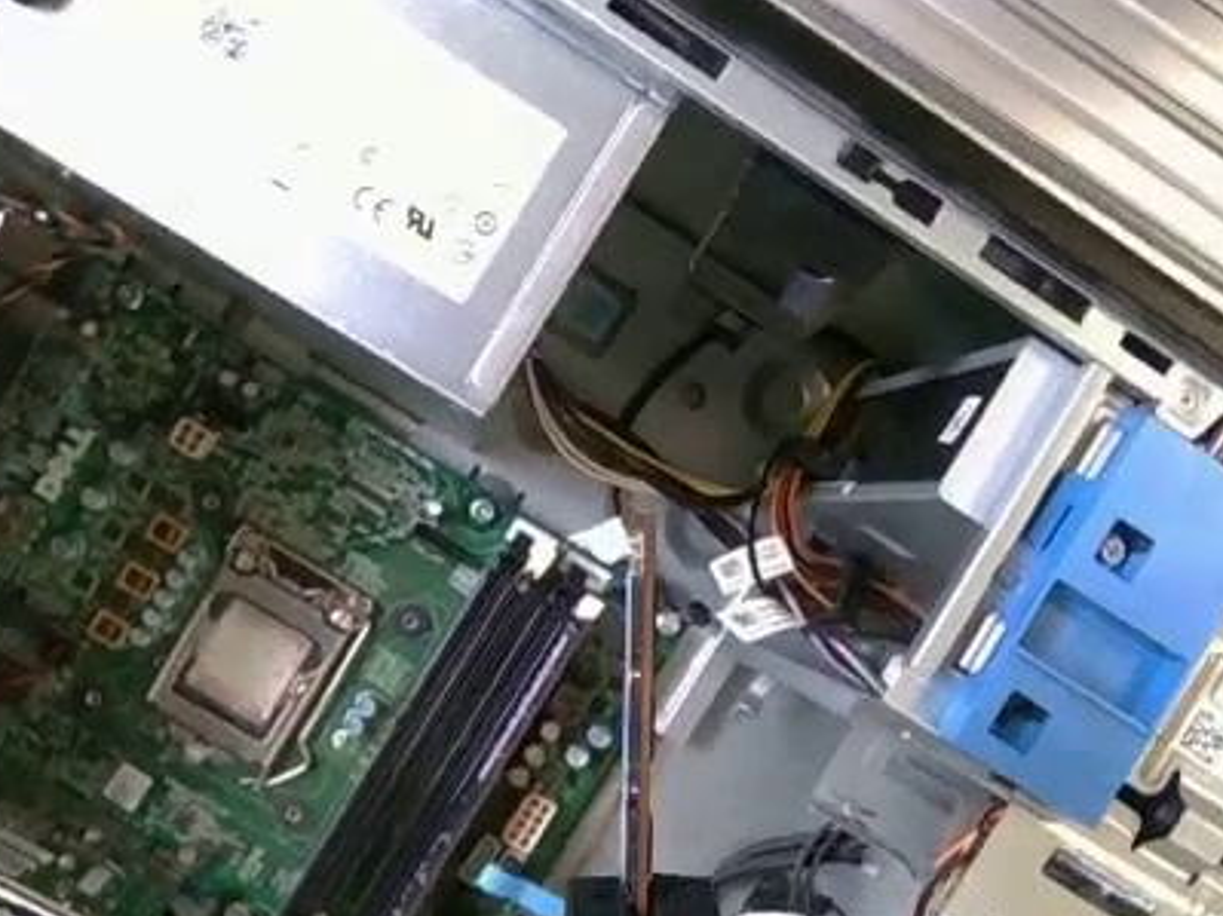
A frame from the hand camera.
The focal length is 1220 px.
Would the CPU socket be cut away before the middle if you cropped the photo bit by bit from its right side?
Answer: No
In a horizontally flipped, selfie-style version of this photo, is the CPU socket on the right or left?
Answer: Right
